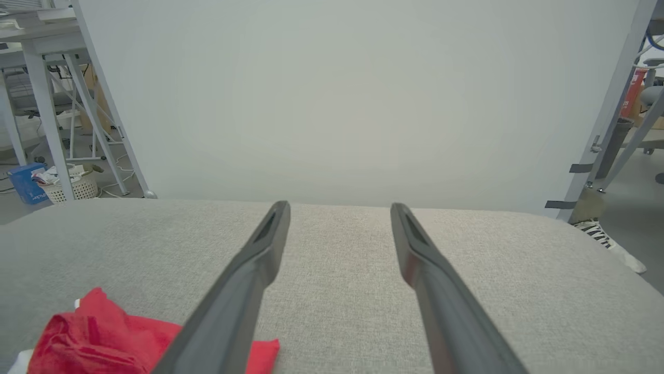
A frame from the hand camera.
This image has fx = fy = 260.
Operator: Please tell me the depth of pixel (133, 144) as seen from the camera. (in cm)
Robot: 76.0 cm
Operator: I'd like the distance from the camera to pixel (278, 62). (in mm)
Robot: 560 mm
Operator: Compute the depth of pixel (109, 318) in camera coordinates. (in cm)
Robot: 23.0 cm
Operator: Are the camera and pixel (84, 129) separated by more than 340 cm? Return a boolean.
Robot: false
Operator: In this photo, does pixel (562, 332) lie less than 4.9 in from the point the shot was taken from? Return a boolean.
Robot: false
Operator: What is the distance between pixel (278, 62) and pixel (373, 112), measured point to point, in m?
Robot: 0.236 m
